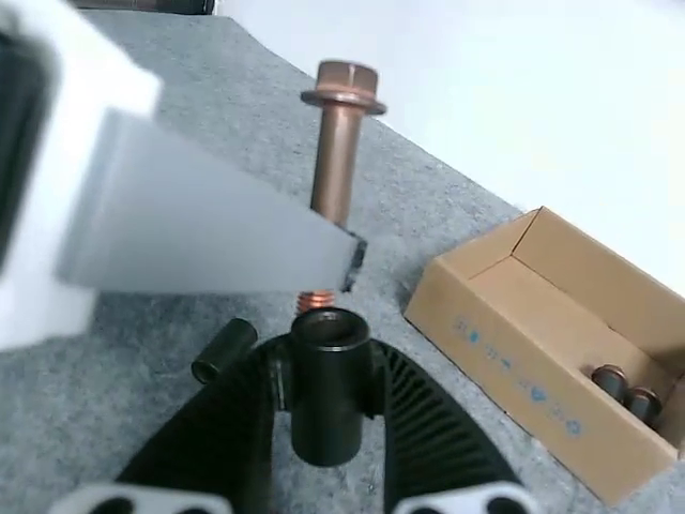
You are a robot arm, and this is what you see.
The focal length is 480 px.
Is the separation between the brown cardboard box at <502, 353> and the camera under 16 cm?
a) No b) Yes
a
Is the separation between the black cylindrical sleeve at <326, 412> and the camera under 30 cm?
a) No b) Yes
b
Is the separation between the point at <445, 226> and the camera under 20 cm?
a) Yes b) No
b
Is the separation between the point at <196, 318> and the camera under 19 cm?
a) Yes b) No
b
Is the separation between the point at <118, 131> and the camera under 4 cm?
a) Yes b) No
b
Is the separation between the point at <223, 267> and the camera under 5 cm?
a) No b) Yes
a
